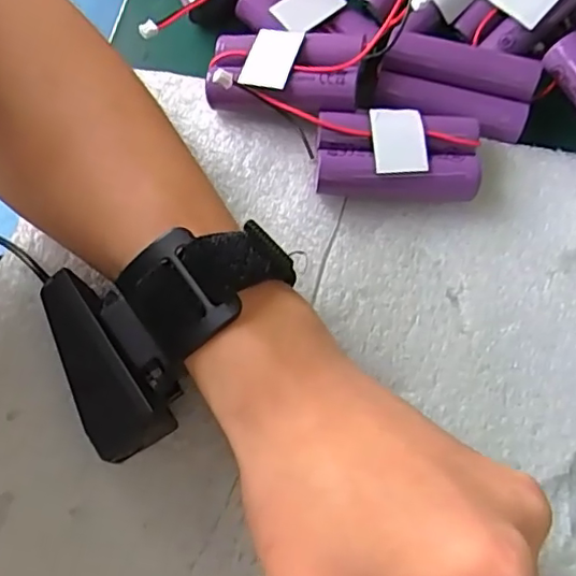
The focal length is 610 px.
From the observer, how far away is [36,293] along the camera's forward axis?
10.02 inches

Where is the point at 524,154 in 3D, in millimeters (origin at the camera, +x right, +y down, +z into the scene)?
(101, -57, 283)

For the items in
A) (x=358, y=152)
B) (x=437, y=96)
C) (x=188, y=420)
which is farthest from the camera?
(x=437, y=96)

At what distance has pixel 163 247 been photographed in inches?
7.55

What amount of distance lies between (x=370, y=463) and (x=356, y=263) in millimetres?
111

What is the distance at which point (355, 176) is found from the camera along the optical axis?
0.259 m

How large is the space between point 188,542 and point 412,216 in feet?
0.532

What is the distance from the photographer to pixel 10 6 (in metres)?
0.232

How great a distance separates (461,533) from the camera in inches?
6.10

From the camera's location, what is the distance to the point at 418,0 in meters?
0.243

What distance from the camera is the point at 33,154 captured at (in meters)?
0.223

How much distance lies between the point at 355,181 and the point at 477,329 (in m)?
0.078

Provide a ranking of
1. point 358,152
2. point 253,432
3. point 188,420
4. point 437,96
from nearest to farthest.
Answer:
point 253,432 < point 188,420 < point 358,152 < point 437,96

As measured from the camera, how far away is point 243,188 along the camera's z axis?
273 mm

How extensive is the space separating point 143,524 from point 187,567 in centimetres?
2.3

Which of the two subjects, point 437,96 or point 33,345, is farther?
point 437,96

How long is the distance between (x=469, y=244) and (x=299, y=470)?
0.138 metres

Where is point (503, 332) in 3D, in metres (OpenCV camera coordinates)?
(0.085, 0.018, 0.256)

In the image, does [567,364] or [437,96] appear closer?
[567,364]

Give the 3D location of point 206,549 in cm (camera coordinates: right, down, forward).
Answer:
(-3.1, 9.9, 22.4)

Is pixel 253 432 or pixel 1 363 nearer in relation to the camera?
pixel 253 432

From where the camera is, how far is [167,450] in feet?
0.766

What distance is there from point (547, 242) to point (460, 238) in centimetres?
3.4
